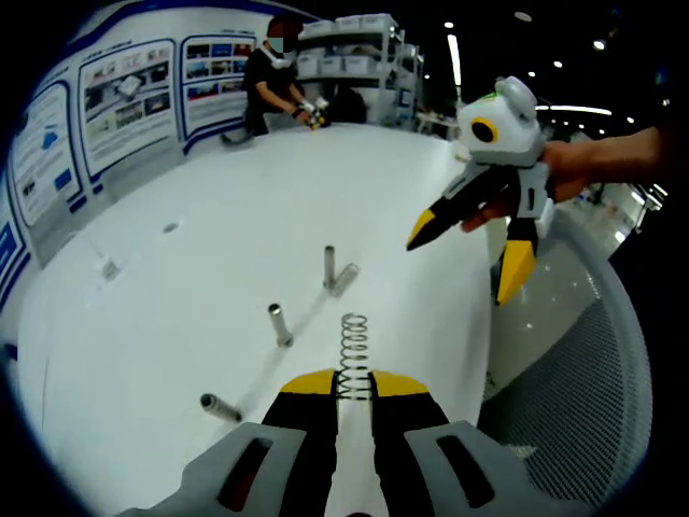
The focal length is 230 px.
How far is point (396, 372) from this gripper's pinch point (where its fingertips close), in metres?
0.113

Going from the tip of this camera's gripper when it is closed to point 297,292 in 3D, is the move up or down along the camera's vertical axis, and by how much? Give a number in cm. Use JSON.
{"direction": "up", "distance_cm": 2.3}

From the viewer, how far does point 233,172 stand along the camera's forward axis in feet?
2.038

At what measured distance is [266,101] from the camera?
1.089 meters

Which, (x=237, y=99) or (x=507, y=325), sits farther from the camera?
(x=237, y=99)

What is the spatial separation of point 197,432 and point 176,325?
0.456 feet

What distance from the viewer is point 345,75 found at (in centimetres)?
174.4

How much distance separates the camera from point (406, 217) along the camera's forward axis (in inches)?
17.16

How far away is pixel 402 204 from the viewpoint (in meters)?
0.478

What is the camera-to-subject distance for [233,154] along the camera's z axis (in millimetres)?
818

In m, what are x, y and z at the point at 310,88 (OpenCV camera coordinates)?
(-0.497, -2.317, 2.353)

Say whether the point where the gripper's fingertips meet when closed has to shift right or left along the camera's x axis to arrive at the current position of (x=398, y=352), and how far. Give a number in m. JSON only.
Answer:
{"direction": "right", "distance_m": 0.050}

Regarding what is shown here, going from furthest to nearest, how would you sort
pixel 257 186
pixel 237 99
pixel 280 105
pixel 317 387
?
pixel 237 99
pixel 280 105
pixel 257 186
pixel 317 387

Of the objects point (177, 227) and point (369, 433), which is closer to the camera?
point (369, 433)

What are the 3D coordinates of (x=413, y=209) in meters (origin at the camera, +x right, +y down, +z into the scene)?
(0.140, -0.116, 0.465)

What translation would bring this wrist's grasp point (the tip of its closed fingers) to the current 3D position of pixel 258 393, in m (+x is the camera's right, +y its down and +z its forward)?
(-0.088, 0.065, 0.064)

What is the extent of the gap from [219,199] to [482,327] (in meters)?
0.581

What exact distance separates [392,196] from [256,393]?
471 millimetres

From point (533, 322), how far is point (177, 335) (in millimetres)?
455

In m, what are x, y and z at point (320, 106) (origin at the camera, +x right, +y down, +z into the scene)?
(-0.190, -1.078, 1.288)

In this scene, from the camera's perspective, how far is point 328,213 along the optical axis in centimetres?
42.9

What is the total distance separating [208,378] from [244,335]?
2.61 inches

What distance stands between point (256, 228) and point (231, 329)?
20.6cm

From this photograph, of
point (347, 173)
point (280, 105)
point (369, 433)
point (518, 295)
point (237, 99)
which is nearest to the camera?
point (369, 433)

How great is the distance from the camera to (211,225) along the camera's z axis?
1.270 feet

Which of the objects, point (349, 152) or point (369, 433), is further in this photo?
point (349, 152)

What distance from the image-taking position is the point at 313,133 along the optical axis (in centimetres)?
116.9
